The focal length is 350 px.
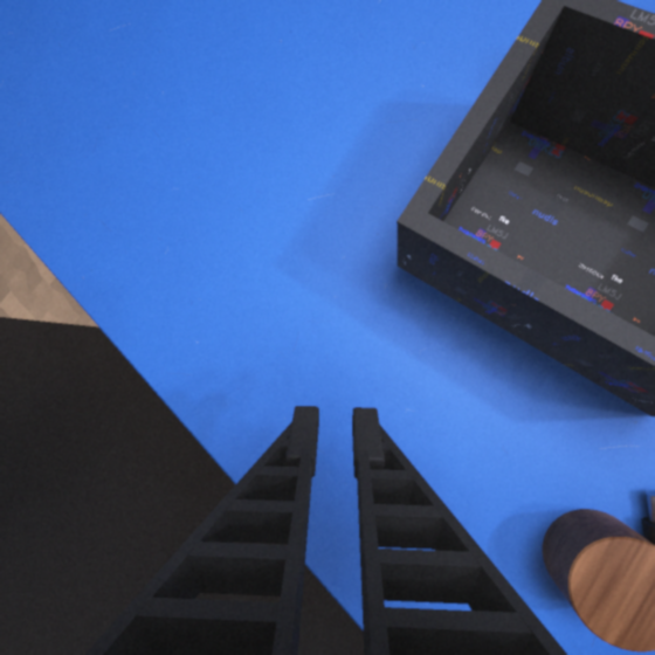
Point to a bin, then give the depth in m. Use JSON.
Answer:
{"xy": [554, 197], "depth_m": 0.176}

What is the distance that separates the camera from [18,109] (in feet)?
0.834

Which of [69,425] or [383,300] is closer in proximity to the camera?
[383,300]

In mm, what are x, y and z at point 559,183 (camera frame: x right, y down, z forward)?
(116, -72, 176)

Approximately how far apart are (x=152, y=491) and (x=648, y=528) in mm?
663

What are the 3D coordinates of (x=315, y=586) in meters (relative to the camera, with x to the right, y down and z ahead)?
(-0.025, 0.525, 0.716)

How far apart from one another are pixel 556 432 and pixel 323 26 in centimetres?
26.0

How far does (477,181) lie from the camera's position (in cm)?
18.4

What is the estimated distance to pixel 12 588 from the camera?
374 millimetres

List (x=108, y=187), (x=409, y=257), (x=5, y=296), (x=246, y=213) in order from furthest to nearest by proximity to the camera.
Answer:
1. (x=5, y=296)
2. (x=108, y=187)
3. (x=246, y=213)
4. (x=409, y=257)

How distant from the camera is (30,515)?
0.443 meters

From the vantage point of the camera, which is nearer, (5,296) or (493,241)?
(493,241)

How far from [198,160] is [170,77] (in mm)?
63

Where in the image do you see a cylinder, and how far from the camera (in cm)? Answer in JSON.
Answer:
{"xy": [605, 576], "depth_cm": 13.8}

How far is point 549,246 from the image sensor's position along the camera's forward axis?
174 mm

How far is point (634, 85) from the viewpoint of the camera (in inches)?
5.22

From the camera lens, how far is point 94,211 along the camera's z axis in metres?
0.234

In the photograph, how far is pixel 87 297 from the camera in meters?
0.229

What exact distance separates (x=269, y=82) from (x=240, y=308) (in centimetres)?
14.0
